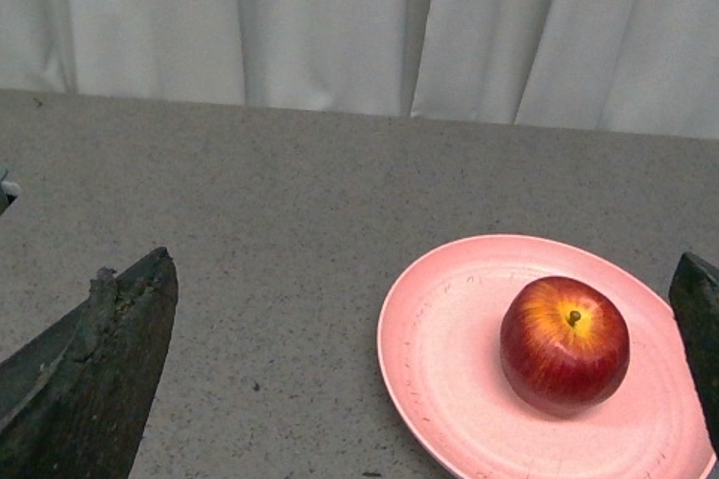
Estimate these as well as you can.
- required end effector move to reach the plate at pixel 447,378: right by 5 cm, down by 26 cm and forward by 20 cm
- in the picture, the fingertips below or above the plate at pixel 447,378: above
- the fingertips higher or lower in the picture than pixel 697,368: higher
